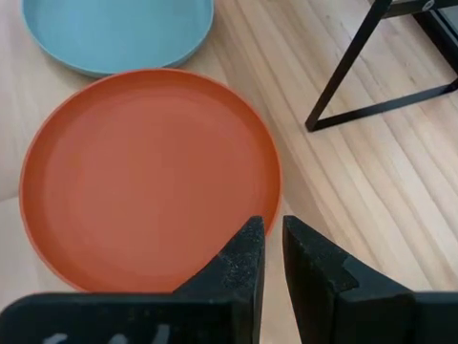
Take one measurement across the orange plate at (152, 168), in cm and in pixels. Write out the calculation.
Real size ≈ 19.9 cm
Opposite edges: (35, 246), (254, 112)
Apparent size = √((254 − 35)² + (246 − 112)²) = 257 px
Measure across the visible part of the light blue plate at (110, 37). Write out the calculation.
Real size ≈ 16.1 cm
Opposite edges: (34, 38), (204, 38)
Apparent size = 204 − 34 = 170 px
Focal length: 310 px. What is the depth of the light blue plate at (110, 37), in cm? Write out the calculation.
Distance from the camera = focal length × real size / apparent size = 310 × 16.1 / 170 = 29.4 cm
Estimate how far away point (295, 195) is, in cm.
27.8
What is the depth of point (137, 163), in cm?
26.8
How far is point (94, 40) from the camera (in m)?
0.308
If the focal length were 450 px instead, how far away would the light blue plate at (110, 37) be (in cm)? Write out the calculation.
Distance from the camera = focal length × real size / apparent size = 450 × 16.1 / 170 = 42.6 cm
